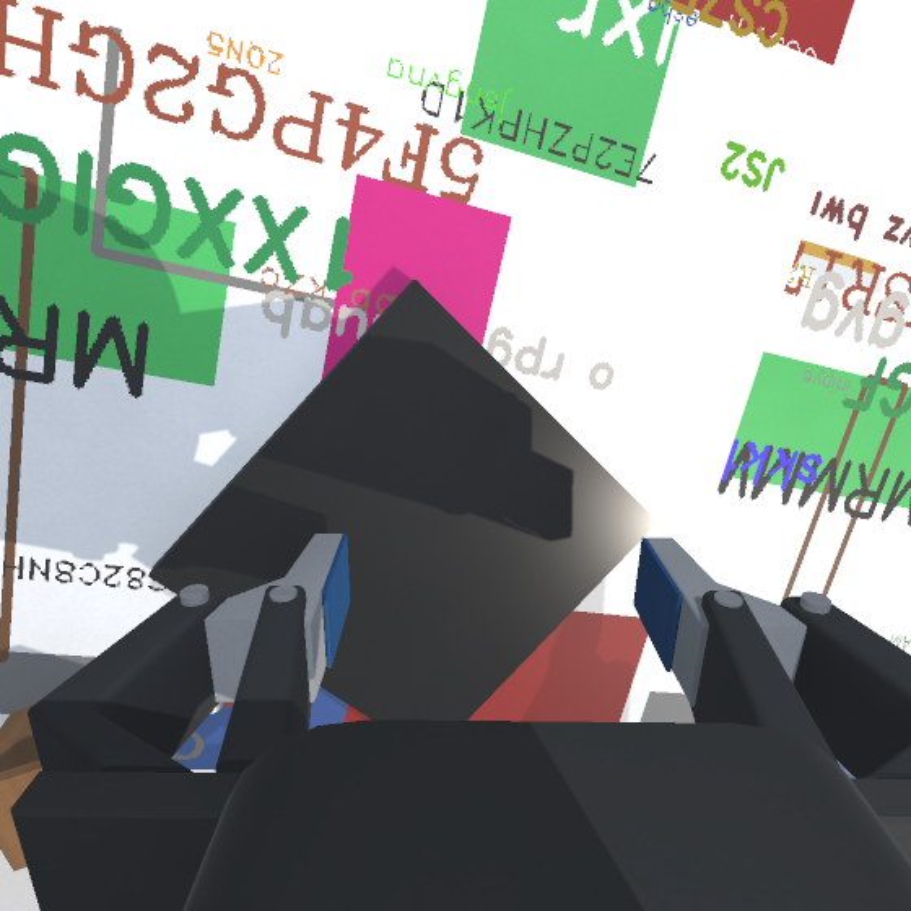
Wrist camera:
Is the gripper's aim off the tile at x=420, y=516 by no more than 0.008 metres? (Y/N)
N
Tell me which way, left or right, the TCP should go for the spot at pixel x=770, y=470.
right
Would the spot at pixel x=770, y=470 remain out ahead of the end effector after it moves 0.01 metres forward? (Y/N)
Y
